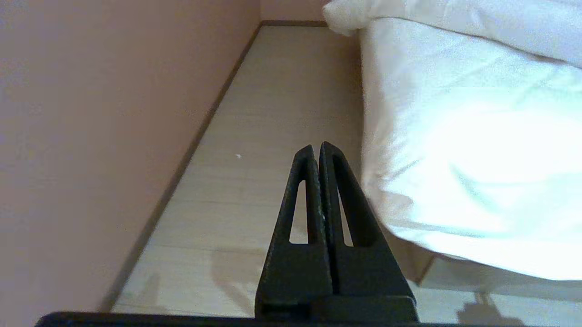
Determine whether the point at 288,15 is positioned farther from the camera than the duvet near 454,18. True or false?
True
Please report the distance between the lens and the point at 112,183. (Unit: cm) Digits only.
82.3
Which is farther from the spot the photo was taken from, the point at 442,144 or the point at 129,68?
point at 129,68
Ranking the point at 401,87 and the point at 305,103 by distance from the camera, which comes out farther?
point at 305,103
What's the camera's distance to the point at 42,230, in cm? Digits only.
62.0
